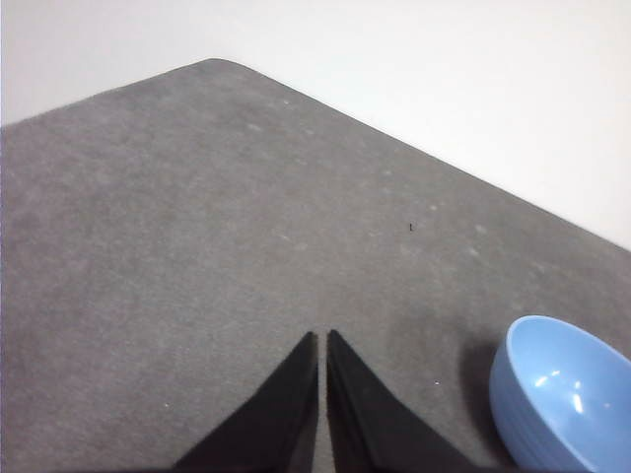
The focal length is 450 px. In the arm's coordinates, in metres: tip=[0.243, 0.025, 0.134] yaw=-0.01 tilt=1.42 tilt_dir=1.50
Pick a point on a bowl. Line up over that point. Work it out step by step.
Bowl: pixel (562, 394)
Spot straight below the gripper: below the image
Error right in the image ≈ 0.228 m
Error up in the image ≈ 0.136 m
Image right, in the arm's axes = (cos(yaw), sin(yaw)) = (cos(-0.01), sin(-0.01)) = (1.000, -0.010)
Image up, in the arm's axes = (-sin(yaw), cos(yaw)) = (0.010, 1.000)
Move = error right × image right + error up × image up = 0.228 × (1.000, -0.010) + 0.136 × (0.010, 1.000) = (0.229, 0.134) m
New position = tip + move = (0.243, 0.025) + (0.229, 0.134) = (0.472, 0.159) m
Distance to move = √(0.229² + 0.134²) = 0.265 m
Already lined up (within 0.02 m)? 0.265 ≥ 0.02, so no
